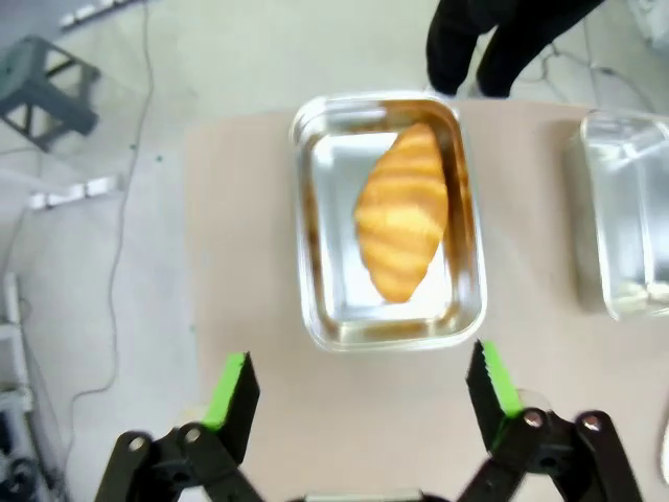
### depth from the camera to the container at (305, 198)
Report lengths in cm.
27.4 cm

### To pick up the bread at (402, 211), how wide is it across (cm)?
7.0 cm

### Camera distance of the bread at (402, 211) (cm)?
26.3 cm

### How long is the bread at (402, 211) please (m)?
0.135 m

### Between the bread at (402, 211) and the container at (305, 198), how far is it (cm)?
7.1 cm

